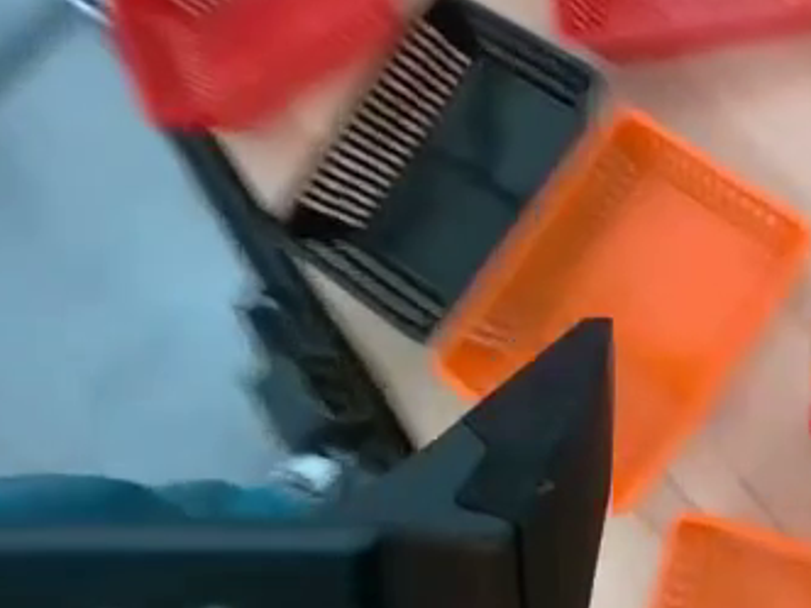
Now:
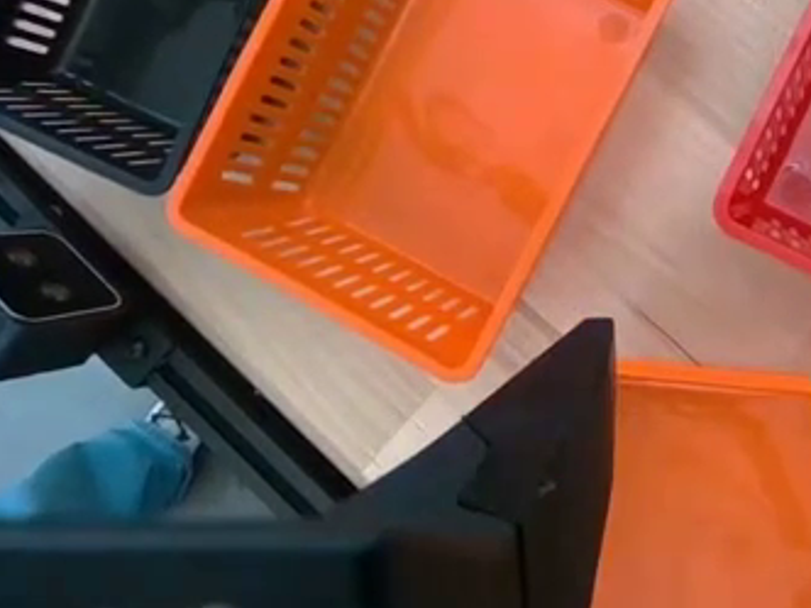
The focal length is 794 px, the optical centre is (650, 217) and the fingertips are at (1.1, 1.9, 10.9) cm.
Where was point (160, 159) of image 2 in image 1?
[428, 315]
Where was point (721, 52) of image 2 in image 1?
out of view
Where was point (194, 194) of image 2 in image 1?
[451, 347]
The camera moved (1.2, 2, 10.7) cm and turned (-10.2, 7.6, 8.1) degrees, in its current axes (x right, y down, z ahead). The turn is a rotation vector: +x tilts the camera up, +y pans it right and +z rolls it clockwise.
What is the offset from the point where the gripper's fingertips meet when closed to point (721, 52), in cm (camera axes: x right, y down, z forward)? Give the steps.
Match in image 1: out of view, so can't triangulate
Depth ≈ 29.1 cm
Right of the camera = (x - centre x) × depth / focal length = (721 - 650) × 29.1 / 794 = 2.6 cm
Down from the camera = (y - centre y) × depth / focal length = (52 - 217) × 29.1 / 794 = -6.0 cm
Offset = (right, down, depth) - fingertips = (2.6, -6.0, 29.1) - (1.1, 1.9, 10.9) = (1.5, -7.9, 18.2) cm
Between the fingers? no
